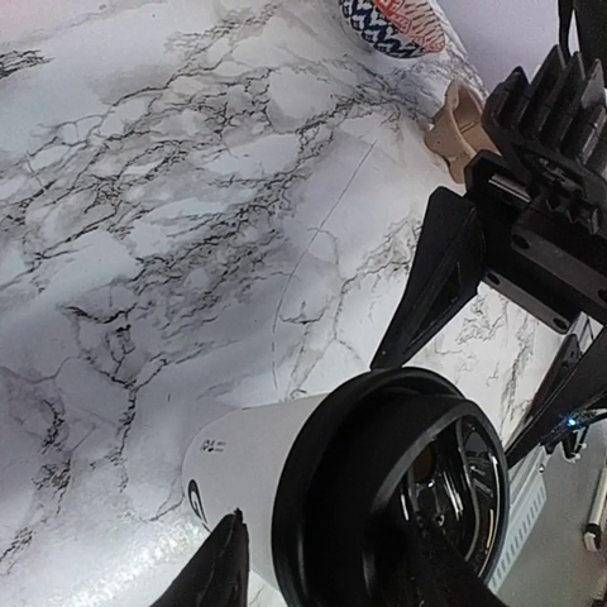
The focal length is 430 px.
the patterned bowl @ [398, 41] relative to the jaws, all three axes please
A rough figure will do.

6 cm to the right, 16 cm up, 30 cm forward.

